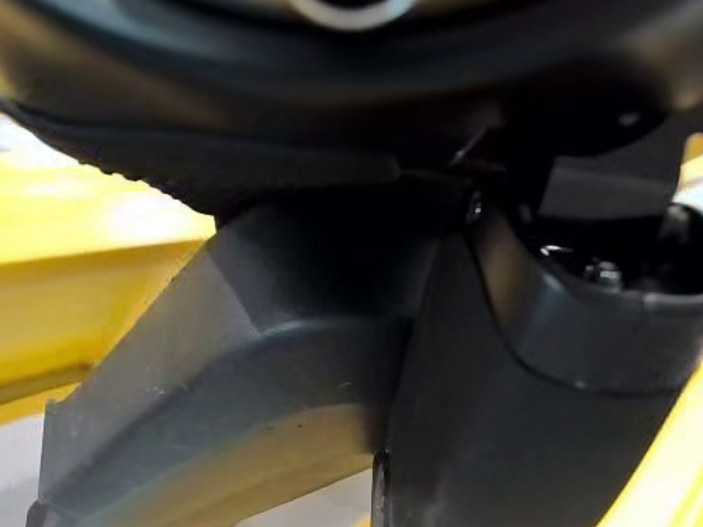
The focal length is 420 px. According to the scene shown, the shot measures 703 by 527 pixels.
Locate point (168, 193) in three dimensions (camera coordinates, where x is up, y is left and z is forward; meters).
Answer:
(0.012, 0.034, 0.079)

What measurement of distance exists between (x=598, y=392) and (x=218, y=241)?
0.080 meters

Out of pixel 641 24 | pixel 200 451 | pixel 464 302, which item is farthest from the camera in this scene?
pixel 200 451

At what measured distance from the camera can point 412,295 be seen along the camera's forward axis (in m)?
0.089

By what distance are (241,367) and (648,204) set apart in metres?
0.076

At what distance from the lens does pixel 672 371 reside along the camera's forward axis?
59mm

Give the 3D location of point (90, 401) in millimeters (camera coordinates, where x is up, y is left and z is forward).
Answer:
(-43, 80, 127)

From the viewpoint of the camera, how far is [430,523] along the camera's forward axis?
79mm

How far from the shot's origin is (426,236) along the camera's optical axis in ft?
0.294

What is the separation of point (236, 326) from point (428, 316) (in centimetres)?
4.0

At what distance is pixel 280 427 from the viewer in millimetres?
99

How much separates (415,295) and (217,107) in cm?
5.2

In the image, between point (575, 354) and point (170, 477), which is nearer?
point (575, 354)

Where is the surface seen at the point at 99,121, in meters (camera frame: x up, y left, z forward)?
(0.019, 0.034, 0.060)

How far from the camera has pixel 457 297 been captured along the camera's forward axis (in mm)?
70

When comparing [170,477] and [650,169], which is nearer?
[650,169]

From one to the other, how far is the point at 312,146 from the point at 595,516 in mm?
78

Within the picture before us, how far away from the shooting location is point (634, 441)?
0.064m

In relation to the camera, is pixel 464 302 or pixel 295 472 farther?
pixel 295 472

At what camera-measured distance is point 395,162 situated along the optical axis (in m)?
0.062

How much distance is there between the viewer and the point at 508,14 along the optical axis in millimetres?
48

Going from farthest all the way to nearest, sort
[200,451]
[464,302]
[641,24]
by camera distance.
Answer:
[200,451] > [464,302] > [641,24]
